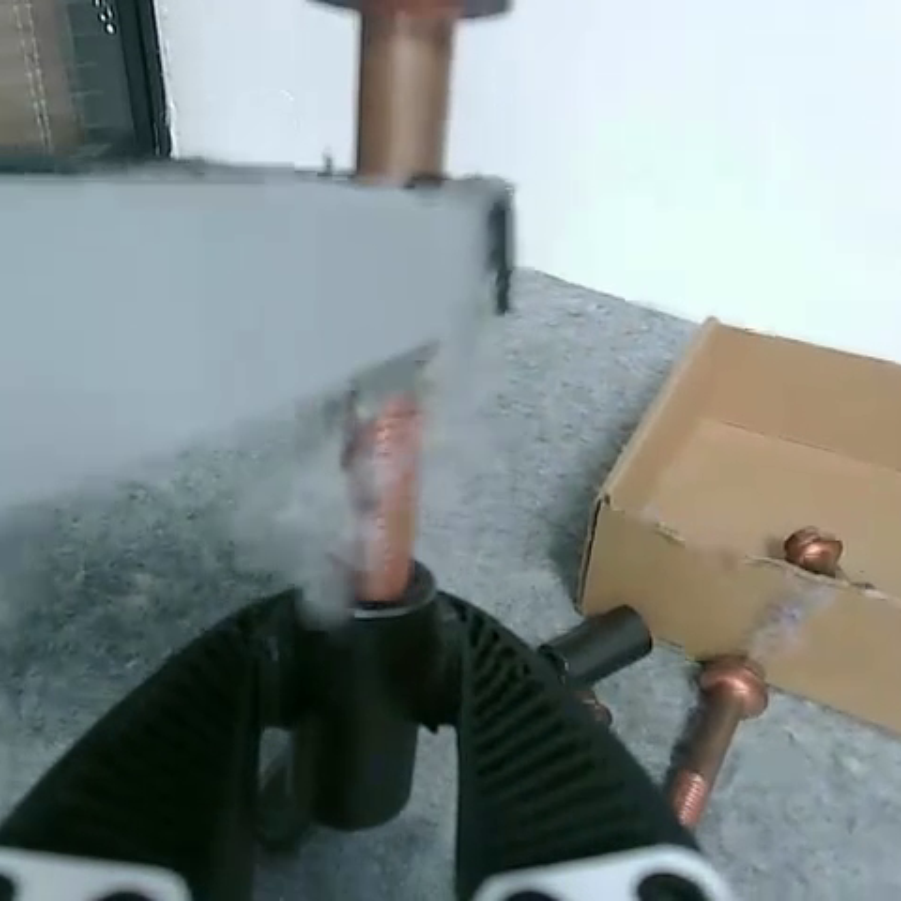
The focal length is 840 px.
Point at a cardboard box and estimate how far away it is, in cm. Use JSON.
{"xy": [770, 436], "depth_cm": 38.4}
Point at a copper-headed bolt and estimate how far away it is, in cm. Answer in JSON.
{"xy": [733, 686], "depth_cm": 25.4}
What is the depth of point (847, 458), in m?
0.37
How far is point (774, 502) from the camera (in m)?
0.35
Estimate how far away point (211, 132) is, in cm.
70.1
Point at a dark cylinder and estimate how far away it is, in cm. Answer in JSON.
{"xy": [612, 639], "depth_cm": 26.6}
